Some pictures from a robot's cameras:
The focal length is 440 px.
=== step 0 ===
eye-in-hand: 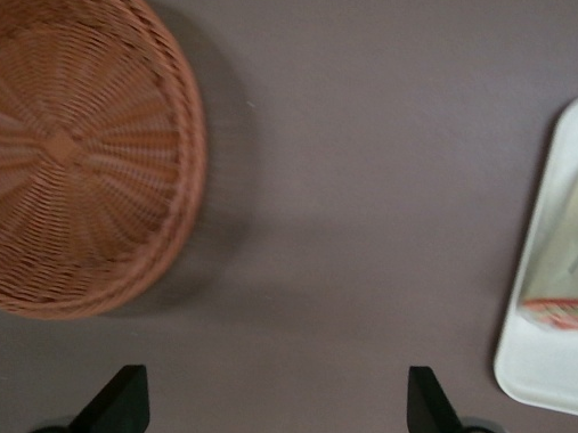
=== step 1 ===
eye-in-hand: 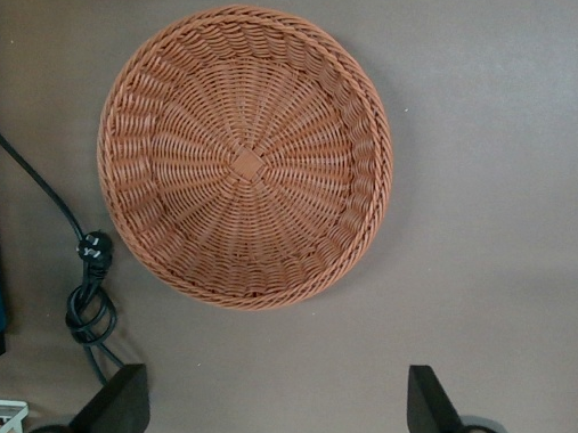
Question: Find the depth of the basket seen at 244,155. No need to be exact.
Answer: ~47 cm

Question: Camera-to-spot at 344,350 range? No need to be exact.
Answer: ~51 cm

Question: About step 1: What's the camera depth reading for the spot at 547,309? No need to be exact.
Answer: ~47 cm

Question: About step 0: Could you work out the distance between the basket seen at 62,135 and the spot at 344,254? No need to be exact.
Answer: ~27 cm

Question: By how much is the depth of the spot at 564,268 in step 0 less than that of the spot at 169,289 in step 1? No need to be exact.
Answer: 21 cm

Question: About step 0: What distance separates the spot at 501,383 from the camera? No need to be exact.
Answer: ~37 cm

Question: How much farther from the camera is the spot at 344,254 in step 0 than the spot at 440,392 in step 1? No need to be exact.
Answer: 27 cm

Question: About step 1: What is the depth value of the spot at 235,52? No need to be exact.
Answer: ~45 cm

